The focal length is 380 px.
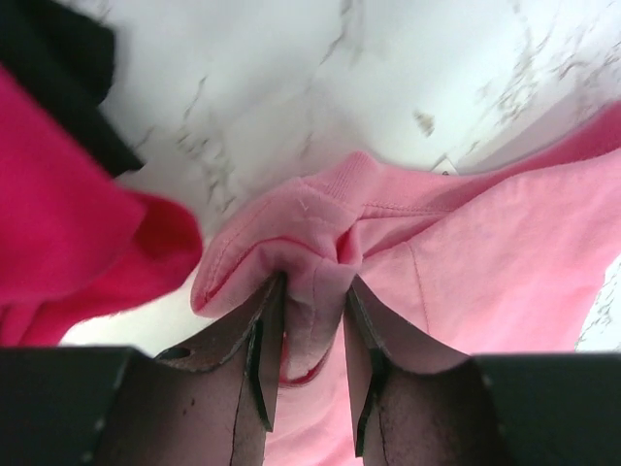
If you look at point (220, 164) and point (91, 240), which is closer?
point (91, 240)

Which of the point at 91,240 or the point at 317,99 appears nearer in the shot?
the point at 91,240

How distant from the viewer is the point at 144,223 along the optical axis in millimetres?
111

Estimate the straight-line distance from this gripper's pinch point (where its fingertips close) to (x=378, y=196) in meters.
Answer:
0.043

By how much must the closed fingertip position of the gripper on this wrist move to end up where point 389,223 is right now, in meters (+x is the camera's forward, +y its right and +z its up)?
(0.011, 0.033, 0.023)

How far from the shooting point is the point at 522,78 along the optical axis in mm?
150

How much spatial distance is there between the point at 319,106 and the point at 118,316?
0.104 meters

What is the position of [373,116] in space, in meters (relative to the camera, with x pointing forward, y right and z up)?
(0.137, 0.021, 0.043)

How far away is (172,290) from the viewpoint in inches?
4.49

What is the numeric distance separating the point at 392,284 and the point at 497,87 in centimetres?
9.3

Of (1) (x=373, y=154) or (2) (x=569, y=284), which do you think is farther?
(2) (x=569, y=284)

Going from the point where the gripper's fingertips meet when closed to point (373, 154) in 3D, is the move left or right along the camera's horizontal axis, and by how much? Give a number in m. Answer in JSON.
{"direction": "right", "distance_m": 0.023}

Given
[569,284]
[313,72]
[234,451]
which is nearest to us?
[234,451]

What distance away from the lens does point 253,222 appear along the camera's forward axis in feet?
0.440

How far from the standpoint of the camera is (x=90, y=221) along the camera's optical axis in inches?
3.06

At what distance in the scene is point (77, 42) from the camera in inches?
3.73

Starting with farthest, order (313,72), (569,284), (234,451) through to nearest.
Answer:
(569,284), (313,72), (234,451)

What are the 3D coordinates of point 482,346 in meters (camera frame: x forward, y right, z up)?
(0.216, 0.095, -0.064)

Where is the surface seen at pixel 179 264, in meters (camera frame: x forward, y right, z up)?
(0.112, -0.040, -0.009)

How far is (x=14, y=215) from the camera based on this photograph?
0.237 feet

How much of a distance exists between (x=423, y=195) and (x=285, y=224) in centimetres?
6.2

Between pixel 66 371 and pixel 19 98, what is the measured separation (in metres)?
0.066

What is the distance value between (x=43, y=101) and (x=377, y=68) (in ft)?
0.322

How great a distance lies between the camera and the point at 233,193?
5.21 inches

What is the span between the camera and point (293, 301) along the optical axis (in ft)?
0.456

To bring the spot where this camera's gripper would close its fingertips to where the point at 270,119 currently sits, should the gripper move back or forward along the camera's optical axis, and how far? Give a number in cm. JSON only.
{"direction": "back", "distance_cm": 2.4}

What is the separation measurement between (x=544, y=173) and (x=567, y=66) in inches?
1.79
